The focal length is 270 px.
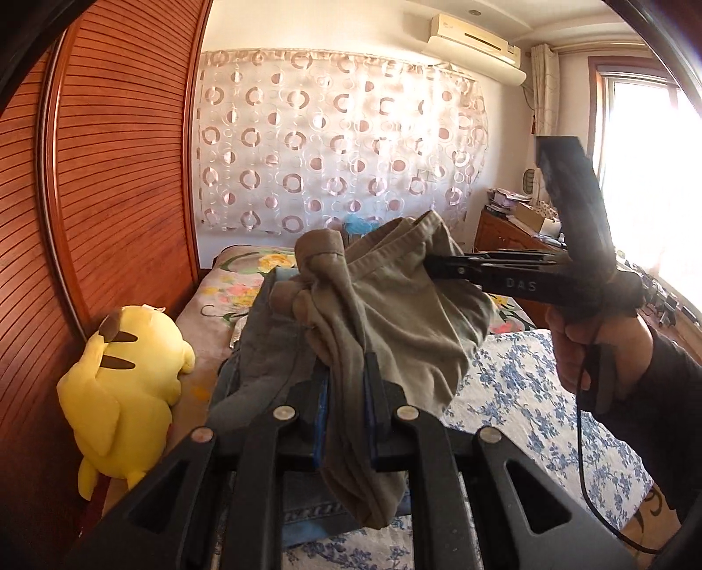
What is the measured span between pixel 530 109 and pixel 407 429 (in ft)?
9.34

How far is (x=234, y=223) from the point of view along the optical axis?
1.94 meters

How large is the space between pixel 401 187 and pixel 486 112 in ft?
3.47

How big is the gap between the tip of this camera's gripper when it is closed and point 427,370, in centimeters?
4.8

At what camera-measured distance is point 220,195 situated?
1.81 metres

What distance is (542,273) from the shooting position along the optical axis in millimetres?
130

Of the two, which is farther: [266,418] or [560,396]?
[560,396]

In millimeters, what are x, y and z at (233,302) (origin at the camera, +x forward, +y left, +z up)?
(898, 409, -39)

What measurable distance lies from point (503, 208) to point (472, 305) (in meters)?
2.19

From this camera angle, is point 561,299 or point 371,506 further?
point 561,299

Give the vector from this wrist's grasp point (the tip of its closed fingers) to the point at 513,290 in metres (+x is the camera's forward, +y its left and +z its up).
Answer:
(0.015, -0.103, 0.035)

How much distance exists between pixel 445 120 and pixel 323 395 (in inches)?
88.04

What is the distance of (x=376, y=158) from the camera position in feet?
6.03

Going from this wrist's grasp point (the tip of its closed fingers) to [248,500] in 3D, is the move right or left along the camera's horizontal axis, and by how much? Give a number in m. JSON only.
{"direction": "left", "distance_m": 0.021}

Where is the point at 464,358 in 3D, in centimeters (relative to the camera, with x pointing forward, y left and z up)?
(15.7, -7.4, -4.3)

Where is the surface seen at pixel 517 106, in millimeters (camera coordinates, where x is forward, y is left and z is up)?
(1624, -1516, 1660)

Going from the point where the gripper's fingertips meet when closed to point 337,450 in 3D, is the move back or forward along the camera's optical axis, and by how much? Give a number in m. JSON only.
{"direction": "back", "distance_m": 0.030}

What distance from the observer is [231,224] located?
6.350 feet

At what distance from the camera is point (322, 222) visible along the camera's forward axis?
80.04 inches

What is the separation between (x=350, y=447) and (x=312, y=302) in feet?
0.21

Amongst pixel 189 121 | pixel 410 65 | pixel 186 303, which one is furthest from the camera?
pixel 410 65

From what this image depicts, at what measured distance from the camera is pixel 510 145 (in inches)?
71.69

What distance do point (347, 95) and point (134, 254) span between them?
1.72 m

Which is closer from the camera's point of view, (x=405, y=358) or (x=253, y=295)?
(x=405, y=358)

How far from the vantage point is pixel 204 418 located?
46.3cm

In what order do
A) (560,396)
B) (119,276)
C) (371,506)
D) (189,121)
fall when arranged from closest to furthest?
(371,506) → (560,396) → (119,276) → (189,121)

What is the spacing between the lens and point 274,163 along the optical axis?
1755 mm
